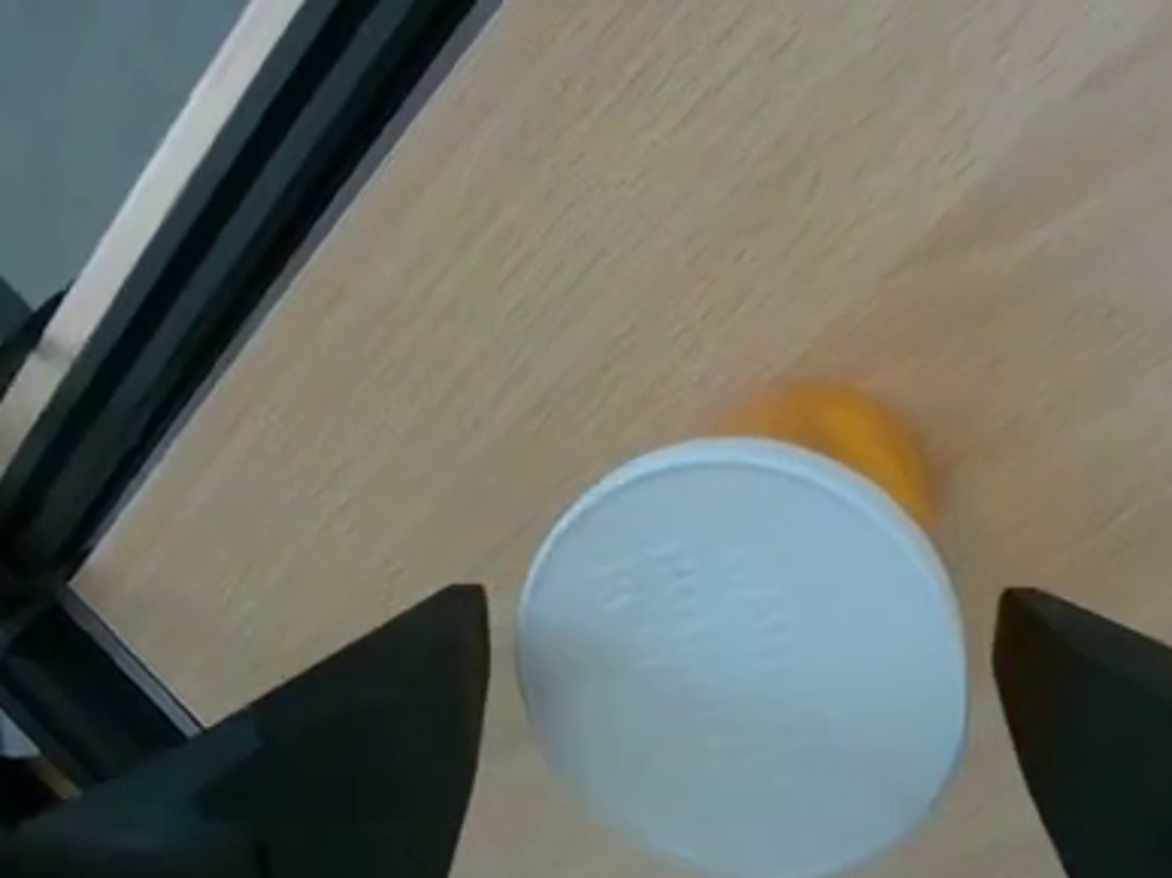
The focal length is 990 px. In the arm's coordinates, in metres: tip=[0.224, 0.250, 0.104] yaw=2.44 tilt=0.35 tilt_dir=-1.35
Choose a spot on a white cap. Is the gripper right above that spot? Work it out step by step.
White cap: at (737, 697)
Where the gripper would land: (747, 628)
Error right in the image ≈ 0.003 m
Error up in the image ≈ -0.002 m
Image right, in the arm's axes = (cos(yaw), sin(yaw)) = (cos(2.44), sin(2.44)) = (-0.764, 0.645)
Image up, in the arm's axes = (-sin(yaw), cos(yaw)) = (-0.645, -0.764)
Move = error right * image right + error up * image up = 0.003 * (-0.764, 0.645) + (-0.002) * (-0.645, -0.764) = (-0.001, 0.003) m
Target = tip + move = (0.224, 0.250) + (-0.001, 0.003) = (0.223, 0.253) m
Distance to move = sqrt((-0.001)^2 + 0.003^2) = 0.003 m
Lined up (within 0.02 m)? 0.003 < 0.02, so yes
